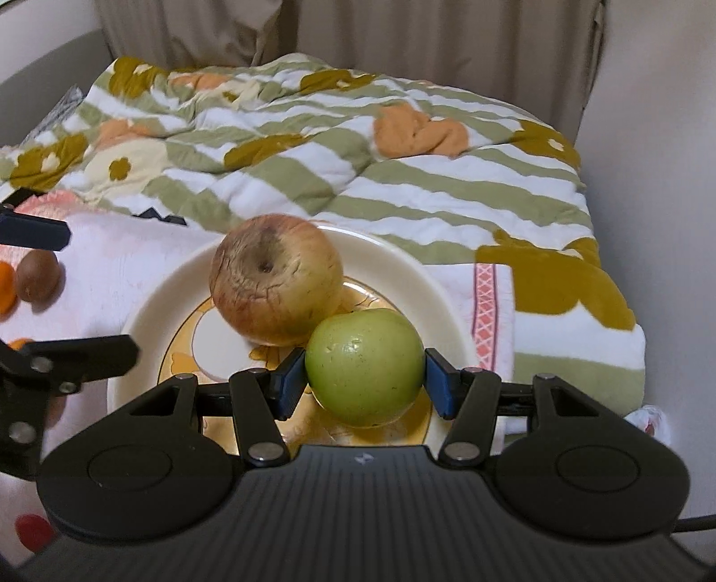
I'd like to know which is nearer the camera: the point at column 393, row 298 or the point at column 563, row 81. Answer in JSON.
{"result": "point at column 393, row 298"}

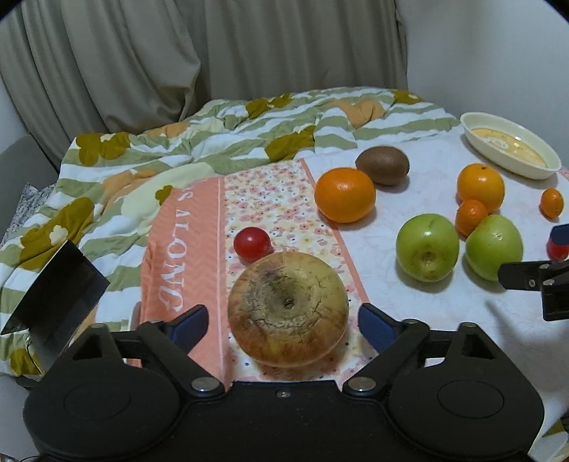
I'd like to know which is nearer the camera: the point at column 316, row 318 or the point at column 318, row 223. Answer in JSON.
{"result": "point at column 316, row 318"}

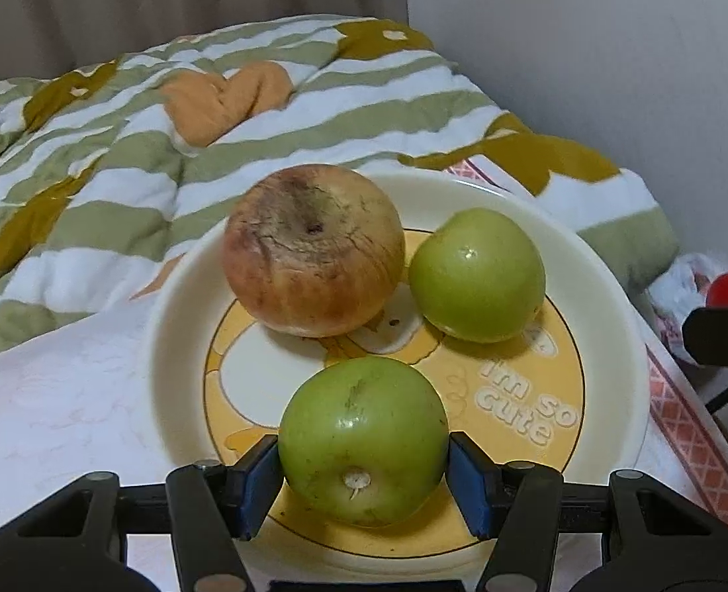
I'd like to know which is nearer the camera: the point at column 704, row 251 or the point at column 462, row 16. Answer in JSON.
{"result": "point at column 704, row 251"}

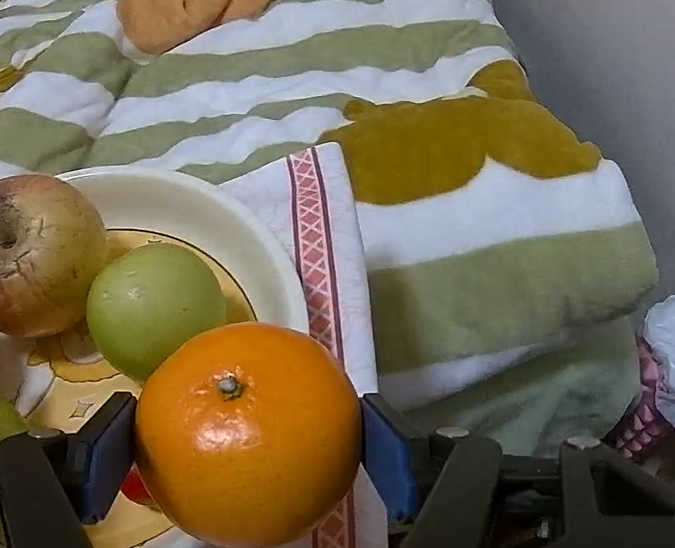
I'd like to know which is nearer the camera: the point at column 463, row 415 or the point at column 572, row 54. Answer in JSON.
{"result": "point at column 463, row 415"}

